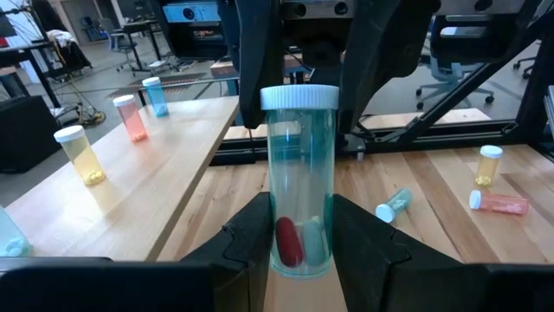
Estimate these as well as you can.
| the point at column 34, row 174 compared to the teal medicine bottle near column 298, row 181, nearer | The teal medicine bottle near column 298, row 181. |
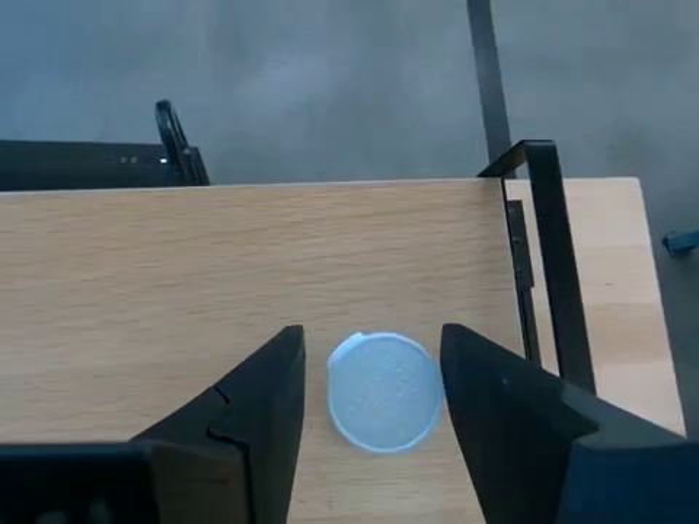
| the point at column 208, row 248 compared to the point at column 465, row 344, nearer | The point at column 465, row 344. |
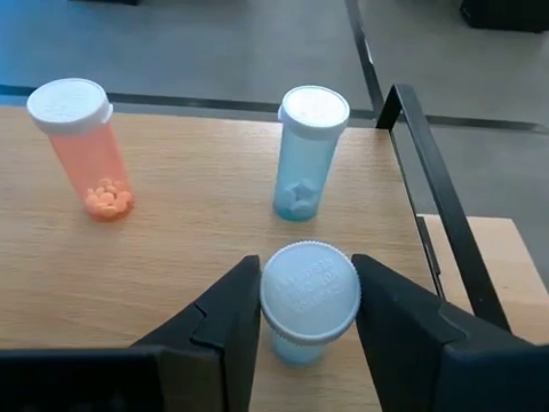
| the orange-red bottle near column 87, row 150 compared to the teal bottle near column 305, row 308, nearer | The teal bottle. |
